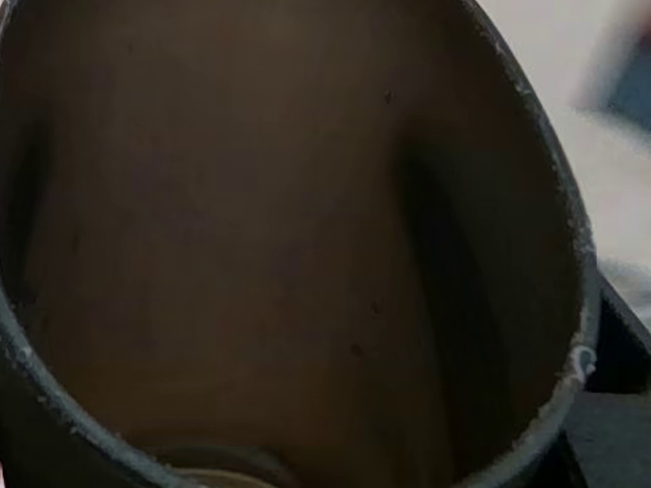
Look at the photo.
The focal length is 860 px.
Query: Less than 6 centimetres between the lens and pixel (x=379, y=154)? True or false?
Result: false
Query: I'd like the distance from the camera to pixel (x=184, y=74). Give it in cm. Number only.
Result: 13.1
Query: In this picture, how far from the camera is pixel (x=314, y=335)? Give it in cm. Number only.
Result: 15.5
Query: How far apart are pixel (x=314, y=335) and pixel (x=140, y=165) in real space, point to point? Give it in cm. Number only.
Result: 4.3
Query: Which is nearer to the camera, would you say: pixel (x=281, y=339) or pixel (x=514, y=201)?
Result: pixel (x=514, y=201)
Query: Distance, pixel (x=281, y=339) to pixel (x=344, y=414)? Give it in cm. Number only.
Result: 1.7
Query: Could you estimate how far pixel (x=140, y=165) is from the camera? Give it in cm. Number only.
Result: 13.8
